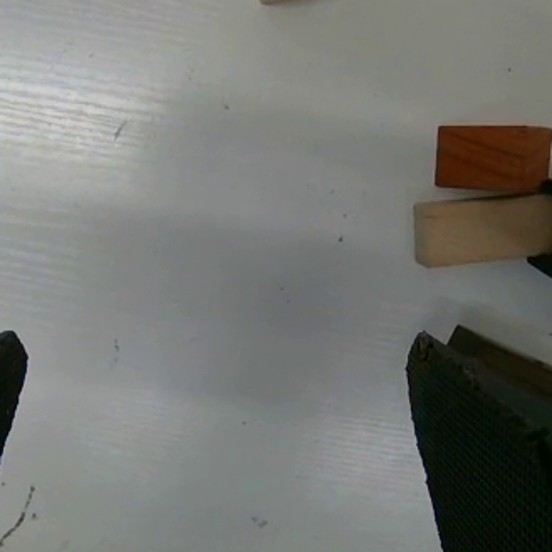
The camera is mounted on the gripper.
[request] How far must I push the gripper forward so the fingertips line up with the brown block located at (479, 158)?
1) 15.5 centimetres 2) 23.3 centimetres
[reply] 1)
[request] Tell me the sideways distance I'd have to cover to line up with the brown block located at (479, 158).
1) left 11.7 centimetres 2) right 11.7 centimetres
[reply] 2)
